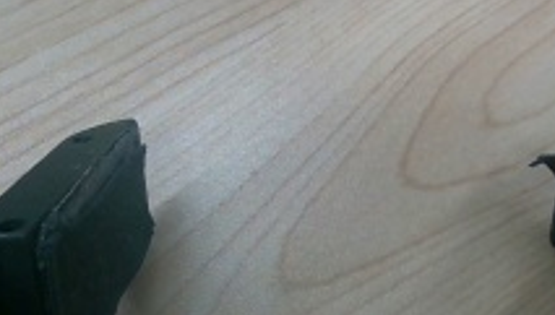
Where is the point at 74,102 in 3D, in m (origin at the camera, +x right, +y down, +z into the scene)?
(-0.042, -0.011, 0.121)

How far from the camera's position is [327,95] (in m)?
0.119

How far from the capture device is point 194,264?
10.5cm

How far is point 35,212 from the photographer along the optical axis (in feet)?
0.218

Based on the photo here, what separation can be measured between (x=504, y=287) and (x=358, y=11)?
0.067 meters

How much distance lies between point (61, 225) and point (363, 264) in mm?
56

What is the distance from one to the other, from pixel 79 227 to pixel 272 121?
0.180ft

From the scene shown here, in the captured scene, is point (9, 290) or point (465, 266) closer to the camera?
point (9, 290)

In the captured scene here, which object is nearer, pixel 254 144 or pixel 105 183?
pixel 105 183

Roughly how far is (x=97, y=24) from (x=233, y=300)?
0.228ft

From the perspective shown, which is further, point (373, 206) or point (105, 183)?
point (373, 206)

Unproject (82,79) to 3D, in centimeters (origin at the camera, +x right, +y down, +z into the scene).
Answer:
(-4.1, -1.7, 12.3)

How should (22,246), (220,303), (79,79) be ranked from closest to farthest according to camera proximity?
(22,246) → (220,303) → (79,79)

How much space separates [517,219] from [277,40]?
0.206 ft

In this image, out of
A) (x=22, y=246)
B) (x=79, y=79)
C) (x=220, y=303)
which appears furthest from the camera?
(x=79, y=79)

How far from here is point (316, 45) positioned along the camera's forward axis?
0.124m

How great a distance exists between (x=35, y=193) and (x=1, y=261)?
0.036 ft

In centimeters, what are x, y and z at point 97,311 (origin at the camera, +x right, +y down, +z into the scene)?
(-2.3, 2.0, 7.4)

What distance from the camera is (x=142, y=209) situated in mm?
94

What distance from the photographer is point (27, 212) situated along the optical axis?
66 millimetres

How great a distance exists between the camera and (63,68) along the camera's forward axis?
12.4 cm

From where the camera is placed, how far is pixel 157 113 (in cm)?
11.9

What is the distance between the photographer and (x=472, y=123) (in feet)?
0.377
